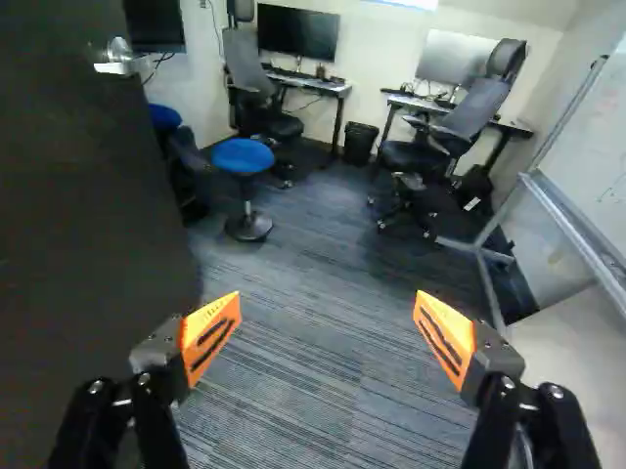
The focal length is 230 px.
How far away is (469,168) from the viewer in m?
2.500

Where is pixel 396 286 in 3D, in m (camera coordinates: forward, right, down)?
(1.404, 0.449, 0.261)

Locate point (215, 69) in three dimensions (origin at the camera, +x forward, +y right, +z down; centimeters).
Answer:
(212.6, -97.5, -159.7)

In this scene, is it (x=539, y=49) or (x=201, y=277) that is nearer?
(x=201, y=277)

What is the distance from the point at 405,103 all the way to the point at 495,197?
119.8cm

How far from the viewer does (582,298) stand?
912mm

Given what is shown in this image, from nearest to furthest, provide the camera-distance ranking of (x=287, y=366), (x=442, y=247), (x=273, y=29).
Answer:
1. (x=287, y=366)
2. (x=442, y=247)
3. (x=273, y=29)

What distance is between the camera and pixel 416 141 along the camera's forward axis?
183.3cm

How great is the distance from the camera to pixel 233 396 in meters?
0.892

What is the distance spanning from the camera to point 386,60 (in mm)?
2225

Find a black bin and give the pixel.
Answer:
[361,144]

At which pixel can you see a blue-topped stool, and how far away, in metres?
(242, 155), 1.239 metres

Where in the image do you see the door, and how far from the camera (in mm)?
(87, 216), 484 mm

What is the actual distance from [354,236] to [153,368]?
163.5cm

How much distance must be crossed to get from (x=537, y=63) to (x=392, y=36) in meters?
1.252

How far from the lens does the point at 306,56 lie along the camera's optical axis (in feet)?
7.542

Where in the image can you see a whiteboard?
(603, 161)

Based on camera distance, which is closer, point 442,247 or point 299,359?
point 299,359

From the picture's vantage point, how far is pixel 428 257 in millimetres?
1636

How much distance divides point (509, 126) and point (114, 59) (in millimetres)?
2401

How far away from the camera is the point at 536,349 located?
3.380 feet
